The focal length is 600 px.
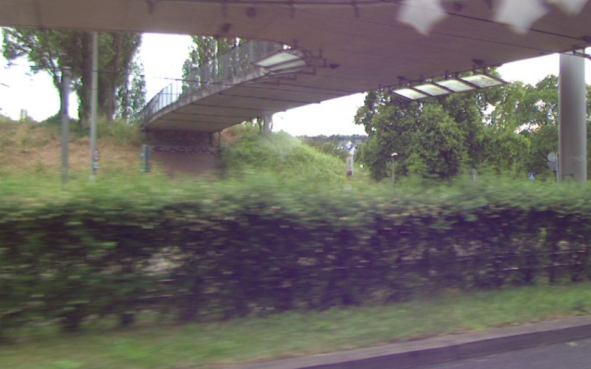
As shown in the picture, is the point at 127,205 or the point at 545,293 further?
the point at 545,293

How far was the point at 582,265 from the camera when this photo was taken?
8.72 metres

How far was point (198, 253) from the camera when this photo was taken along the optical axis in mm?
6542

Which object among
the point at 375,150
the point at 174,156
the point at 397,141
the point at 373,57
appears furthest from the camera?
the point at 397,141

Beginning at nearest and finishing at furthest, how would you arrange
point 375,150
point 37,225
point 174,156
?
point 37,225
point 174,156
point 375,150

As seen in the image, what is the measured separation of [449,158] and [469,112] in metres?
3.94

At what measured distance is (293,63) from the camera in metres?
18.6

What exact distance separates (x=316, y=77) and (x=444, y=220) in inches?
624

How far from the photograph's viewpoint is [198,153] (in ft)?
140

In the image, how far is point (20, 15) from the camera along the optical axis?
43.7 feet

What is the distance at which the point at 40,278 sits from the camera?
6.06 meters

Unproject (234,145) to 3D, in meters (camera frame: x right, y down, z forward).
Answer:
(-4.16, -2.64, 42.92)

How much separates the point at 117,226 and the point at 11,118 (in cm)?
4339

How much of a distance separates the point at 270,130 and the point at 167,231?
4377cm

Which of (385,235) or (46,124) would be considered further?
(46,124)

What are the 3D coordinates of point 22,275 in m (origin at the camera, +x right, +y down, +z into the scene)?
(-2.42, 0.78, 5.78)

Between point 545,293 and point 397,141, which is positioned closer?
point 545,293

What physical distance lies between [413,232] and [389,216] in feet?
2.15

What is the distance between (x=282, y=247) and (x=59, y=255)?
2190mm

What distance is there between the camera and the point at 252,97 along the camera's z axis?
28.2m

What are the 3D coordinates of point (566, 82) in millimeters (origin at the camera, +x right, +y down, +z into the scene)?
(8134, -2969, 17045)

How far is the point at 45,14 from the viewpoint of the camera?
13.3 meters

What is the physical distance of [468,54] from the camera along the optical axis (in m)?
17.4
